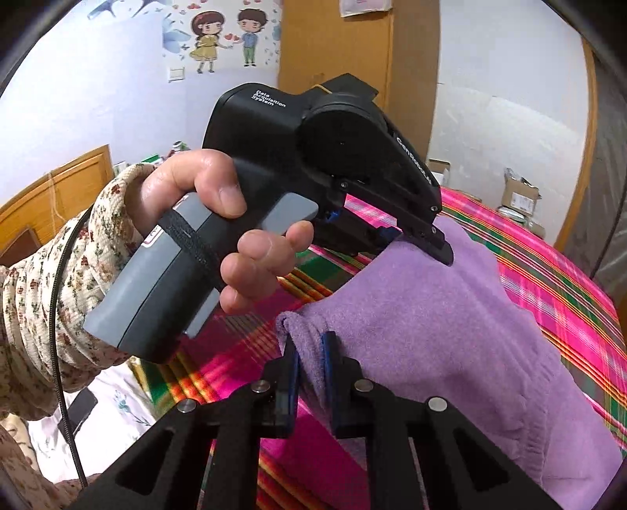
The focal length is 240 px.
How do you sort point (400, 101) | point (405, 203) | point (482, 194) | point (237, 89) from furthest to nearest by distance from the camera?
point (482, 194) → point (400, 101) → point (405, 203) → point (237, 89)

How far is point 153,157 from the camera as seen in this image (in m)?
0.977

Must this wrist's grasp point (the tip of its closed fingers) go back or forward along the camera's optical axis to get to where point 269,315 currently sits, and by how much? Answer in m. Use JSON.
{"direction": "forward", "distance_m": 0.085}

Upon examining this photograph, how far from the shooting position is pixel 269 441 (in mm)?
127

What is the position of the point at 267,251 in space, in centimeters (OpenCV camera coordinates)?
(-1.9, -1.0, 10.0)

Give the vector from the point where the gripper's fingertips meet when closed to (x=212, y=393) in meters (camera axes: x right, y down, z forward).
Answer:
(-0.073, 0.049, 0.021)

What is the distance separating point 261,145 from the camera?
3.85 inches

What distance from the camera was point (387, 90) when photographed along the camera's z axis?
774 mm

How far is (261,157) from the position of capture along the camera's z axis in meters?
0.104

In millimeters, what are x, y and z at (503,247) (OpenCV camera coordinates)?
(359, -52, 343)

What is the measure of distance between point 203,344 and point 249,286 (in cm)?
12.0

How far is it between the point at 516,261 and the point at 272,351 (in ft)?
1.383

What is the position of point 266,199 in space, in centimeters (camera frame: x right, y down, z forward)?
(-2.1, -3.6, 10.9)

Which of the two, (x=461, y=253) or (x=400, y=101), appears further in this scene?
(x=400, y=101)

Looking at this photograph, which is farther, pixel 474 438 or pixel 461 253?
pixel 461 253

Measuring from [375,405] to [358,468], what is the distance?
0.305 ft

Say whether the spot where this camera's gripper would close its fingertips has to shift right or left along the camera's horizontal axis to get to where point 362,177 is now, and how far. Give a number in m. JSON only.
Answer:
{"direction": "right", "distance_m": 0.026}

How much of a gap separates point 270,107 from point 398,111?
3.768 feet

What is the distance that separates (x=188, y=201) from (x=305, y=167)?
0.057m

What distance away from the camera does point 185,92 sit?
35.90 inches

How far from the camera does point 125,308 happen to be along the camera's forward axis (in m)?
0.077

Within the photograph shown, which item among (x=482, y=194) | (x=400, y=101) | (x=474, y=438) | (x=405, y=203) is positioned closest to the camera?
(x=474, y=438)

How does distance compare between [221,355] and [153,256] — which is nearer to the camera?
[153,256]

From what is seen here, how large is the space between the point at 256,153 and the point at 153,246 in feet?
0.208

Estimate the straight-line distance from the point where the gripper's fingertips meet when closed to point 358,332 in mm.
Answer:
26

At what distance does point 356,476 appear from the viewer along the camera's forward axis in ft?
0.352

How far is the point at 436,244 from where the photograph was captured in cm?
16.1
